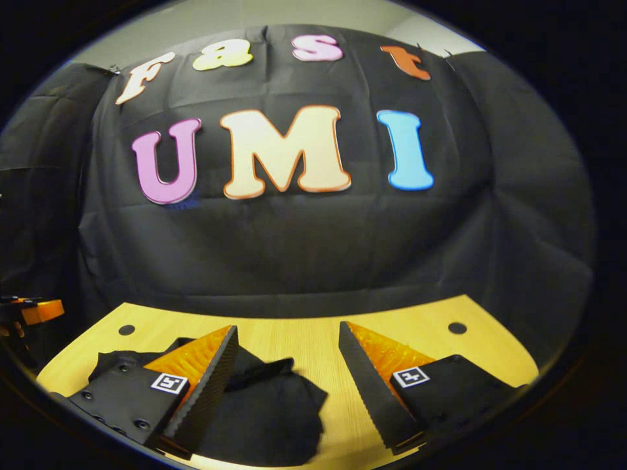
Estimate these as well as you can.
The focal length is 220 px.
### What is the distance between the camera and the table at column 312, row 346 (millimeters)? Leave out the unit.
365

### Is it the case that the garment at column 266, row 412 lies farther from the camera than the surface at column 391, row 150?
No

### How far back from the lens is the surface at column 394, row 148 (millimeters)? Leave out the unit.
586

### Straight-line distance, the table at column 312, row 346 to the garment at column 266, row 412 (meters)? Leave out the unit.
0.186

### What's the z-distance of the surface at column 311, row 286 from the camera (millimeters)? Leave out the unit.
658

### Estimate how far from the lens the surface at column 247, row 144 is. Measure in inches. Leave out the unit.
21.9

